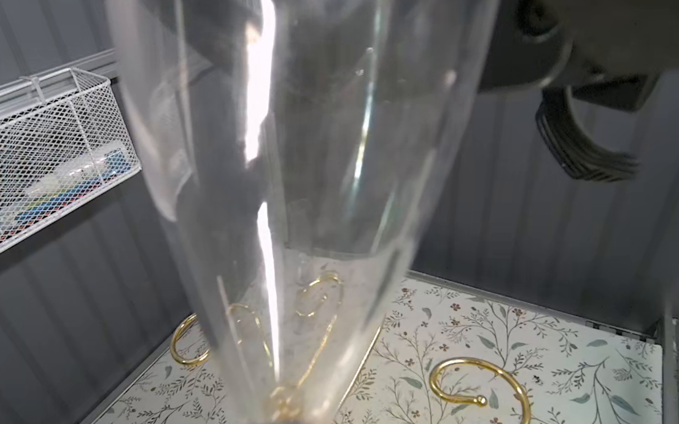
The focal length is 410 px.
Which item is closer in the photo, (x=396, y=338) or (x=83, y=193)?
(x=83, y=193)

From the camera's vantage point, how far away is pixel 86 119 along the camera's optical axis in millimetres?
463

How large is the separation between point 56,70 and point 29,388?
42.8 cm

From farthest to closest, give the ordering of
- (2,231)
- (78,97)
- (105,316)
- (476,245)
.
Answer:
(476,245)
(105,316)
(78,97)
(2,231)

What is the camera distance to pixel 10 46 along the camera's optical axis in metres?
0.467

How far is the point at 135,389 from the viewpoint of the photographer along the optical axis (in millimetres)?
640

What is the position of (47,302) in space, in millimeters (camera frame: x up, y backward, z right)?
(-123, -541, -430)

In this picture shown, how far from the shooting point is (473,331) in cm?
71.2

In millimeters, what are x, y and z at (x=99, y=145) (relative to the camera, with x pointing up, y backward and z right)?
(78, -487, -301)

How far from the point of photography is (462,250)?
835 millimetres

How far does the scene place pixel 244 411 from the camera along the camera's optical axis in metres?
0.081

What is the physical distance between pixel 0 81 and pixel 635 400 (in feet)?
2.954

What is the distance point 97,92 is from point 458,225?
63.0 cm

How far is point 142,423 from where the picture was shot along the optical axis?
586 mm

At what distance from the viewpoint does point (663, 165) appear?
632mm

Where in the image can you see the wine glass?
[300, 142]

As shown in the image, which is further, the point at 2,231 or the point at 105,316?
the point at 105,316

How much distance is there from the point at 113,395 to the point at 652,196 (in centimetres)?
87.1
